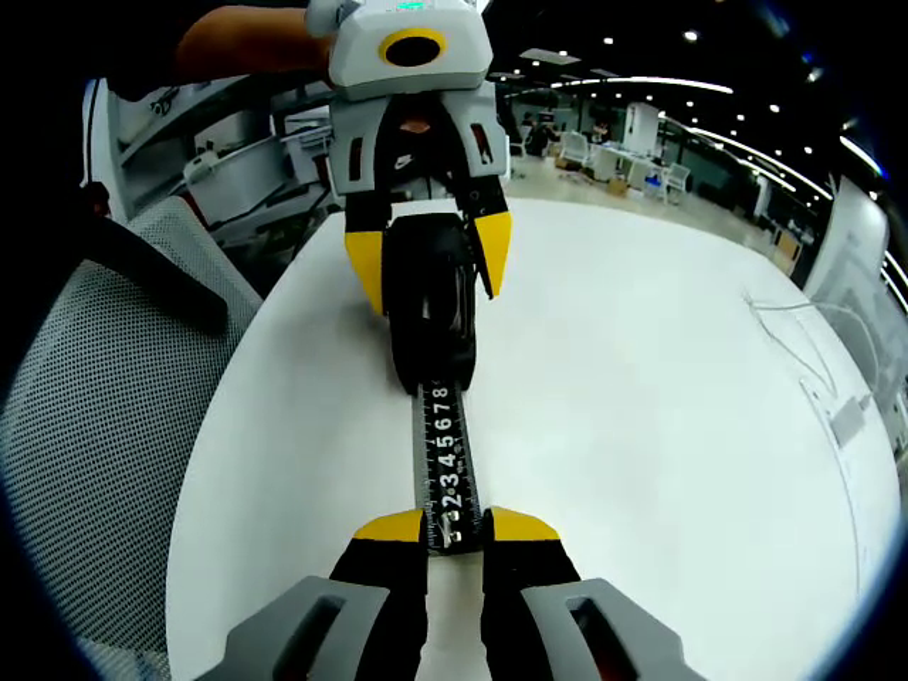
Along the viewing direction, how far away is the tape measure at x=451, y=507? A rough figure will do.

0.12 m

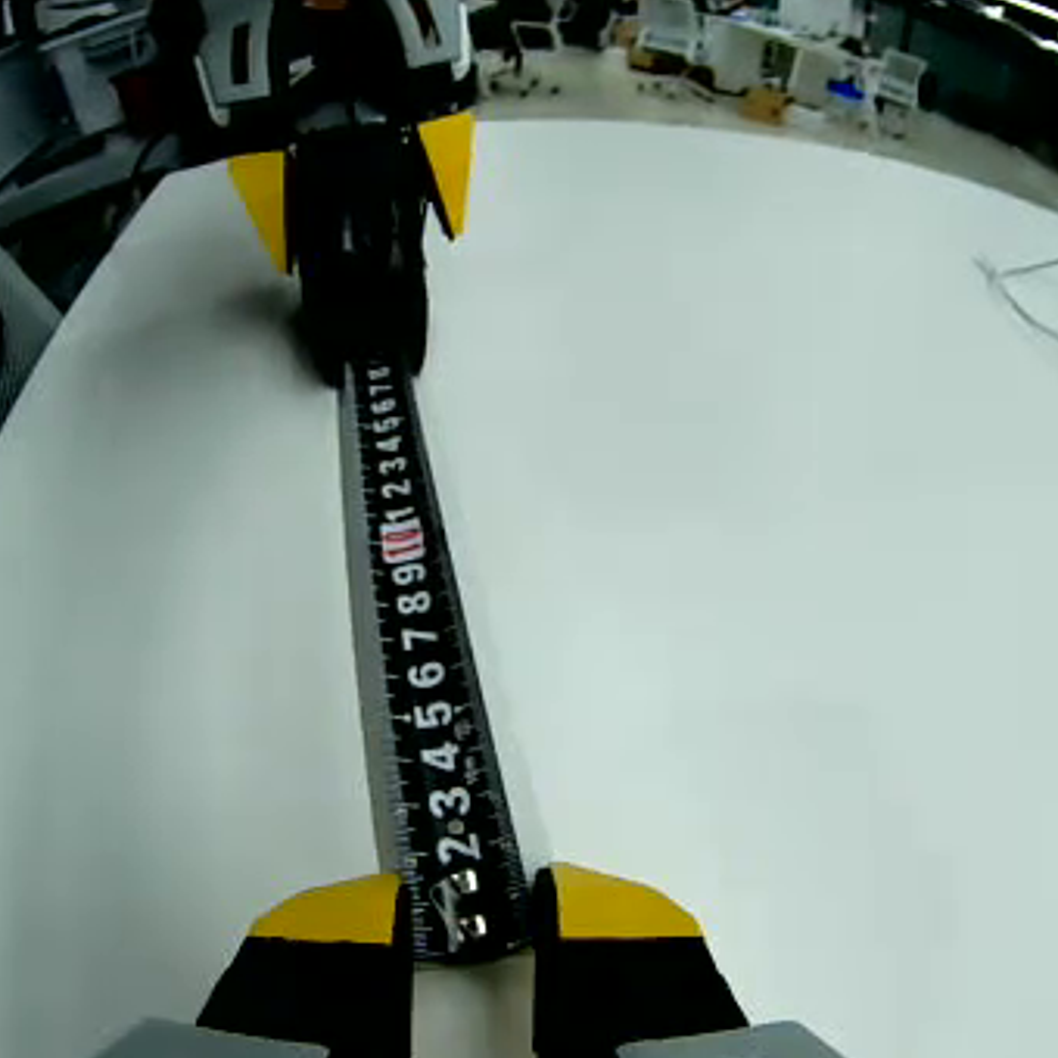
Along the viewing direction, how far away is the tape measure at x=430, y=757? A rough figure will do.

0.13 m

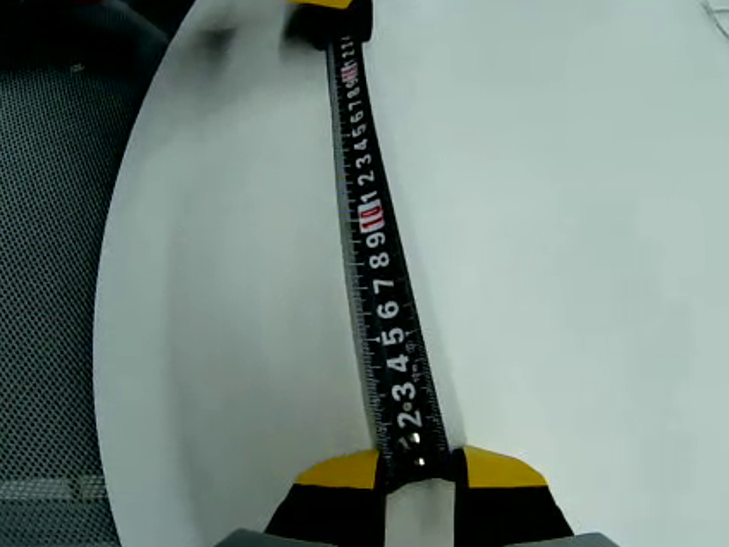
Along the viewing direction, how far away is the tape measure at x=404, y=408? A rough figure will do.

0.11 m

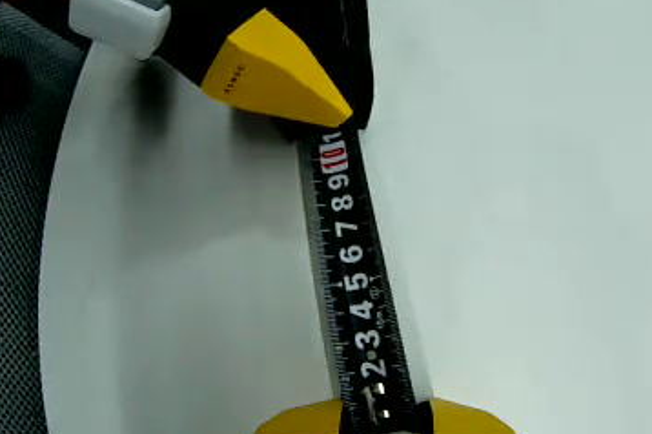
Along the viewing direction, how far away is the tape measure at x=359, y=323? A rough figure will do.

0.12 m

